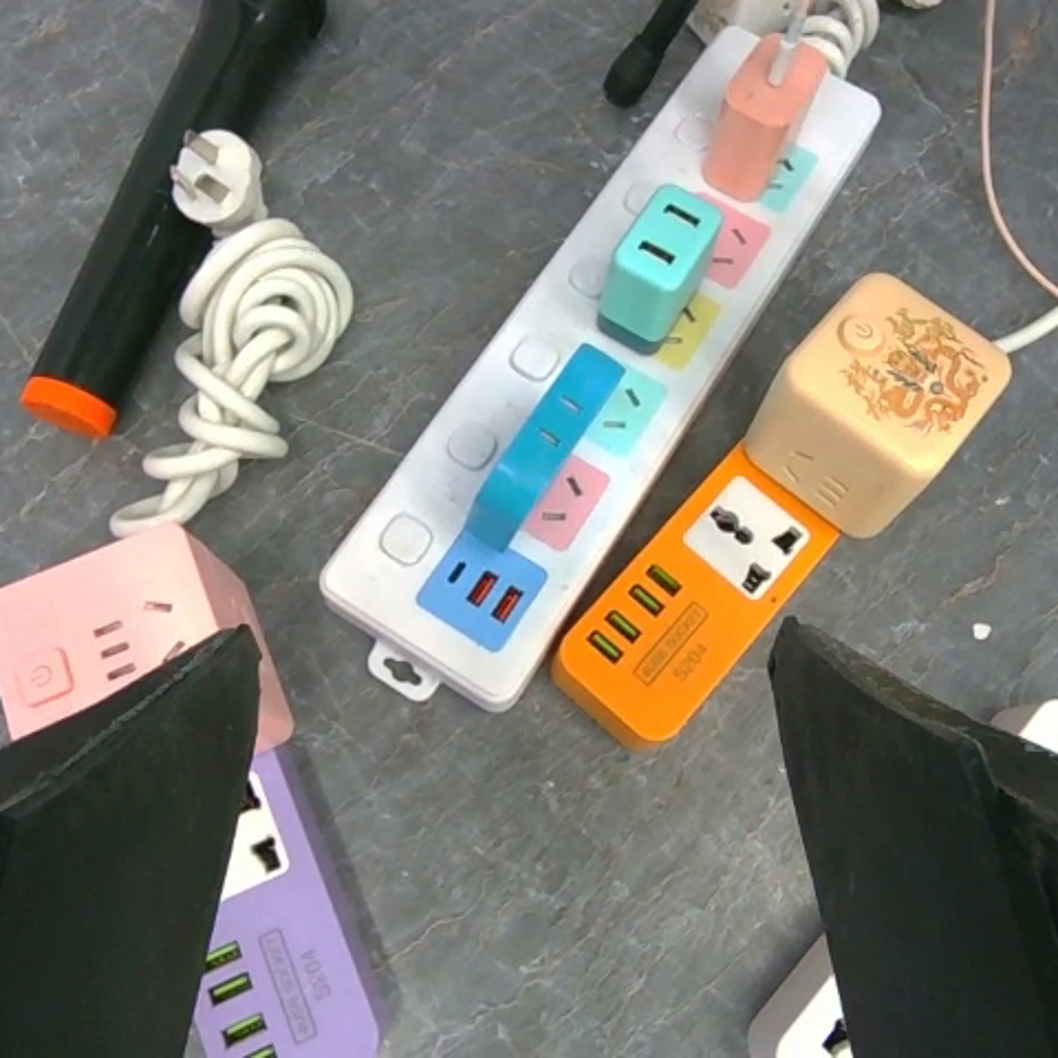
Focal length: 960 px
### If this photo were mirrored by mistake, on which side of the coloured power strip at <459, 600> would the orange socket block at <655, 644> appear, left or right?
left

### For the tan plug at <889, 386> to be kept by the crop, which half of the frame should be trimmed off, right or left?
left

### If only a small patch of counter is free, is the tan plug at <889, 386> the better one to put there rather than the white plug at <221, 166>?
no

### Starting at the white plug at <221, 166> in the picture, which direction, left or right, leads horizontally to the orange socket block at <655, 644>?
right

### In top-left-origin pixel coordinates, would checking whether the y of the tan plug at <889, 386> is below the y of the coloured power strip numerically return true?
yes

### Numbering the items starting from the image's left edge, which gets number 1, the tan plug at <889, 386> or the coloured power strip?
the coloured power strip

